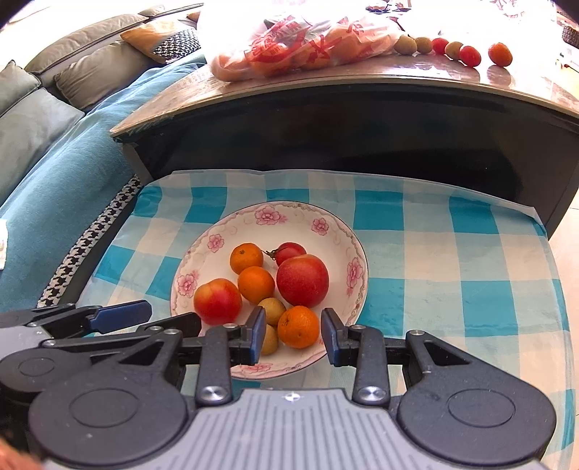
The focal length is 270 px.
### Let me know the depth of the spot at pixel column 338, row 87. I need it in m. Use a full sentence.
The camera sees the spot at pixel column 338, row 87 at a depth of 0.208 metres.

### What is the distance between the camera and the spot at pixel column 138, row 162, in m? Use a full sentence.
The spot at pixel column 138, row 162 appears at a camera distance of 0.346 metres.

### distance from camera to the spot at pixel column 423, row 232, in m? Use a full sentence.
From the viewpoint of this photo, the spot at pixel column 423, row 232 is 0.261 metres away.

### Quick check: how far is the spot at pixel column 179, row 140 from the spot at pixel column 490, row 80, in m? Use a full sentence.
Taking depth into account, the spot at pixel column 179, row 140 and the spot at pixel column 490, row 80 are 0.372 metres apart.

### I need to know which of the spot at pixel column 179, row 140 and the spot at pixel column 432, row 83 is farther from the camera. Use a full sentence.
Comparing how far the spot at pixel column 179, row 140 and the spot at pixel column 432, row 83 are from the camera, the farther is the spot at pixel column 179, row 140.

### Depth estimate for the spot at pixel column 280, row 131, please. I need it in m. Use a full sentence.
In camera coordinates, the spot at pixel column 280, row 131 has a depth of 0.277 metres.

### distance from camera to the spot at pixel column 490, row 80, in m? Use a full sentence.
Along the camera's viewing axis, the spot at pixel column 490, row 80 is 0.172 metres out.

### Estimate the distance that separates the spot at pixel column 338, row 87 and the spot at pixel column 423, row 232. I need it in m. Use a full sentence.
The straight-line distance between the spot at pixel column 338, row 87 and the spot at pixel column 423, row 232 is 0.169 metres.

